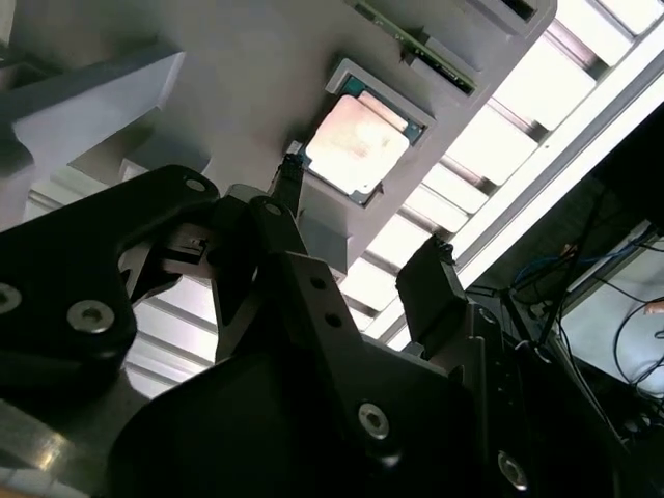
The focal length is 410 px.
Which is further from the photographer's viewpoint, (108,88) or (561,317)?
(561,317)

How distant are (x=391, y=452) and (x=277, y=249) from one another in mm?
51

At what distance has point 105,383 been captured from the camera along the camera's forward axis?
0.062 meters

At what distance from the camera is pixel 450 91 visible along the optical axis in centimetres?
18.8

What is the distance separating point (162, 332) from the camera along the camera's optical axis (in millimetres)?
319

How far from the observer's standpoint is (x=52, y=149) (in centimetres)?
12.8

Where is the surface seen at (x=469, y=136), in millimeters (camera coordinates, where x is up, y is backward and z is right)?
(62, -229, 77)

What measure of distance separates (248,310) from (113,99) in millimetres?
111

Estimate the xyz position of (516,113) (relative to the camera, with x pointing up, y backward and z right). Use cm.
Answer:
(7.3, -22.2, 10.1)

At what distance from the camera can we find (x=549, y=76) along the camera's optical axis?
0.690 ft

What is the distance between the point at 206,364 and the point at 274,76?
23.8 cm

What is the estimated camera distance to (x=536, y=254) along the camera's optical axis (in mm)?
1270

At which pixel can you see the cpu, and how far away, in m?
(357, 146), 0.211 m

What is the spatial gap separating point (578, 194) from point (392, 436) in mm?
1301

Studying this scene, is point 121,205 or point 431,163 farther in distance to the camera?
point 431,163

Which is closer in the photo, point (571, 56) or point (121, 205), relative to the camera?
point (121, 205)

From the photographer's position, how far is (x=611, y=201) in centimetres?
114.0

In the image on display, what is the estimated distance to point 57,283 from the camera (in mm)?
65
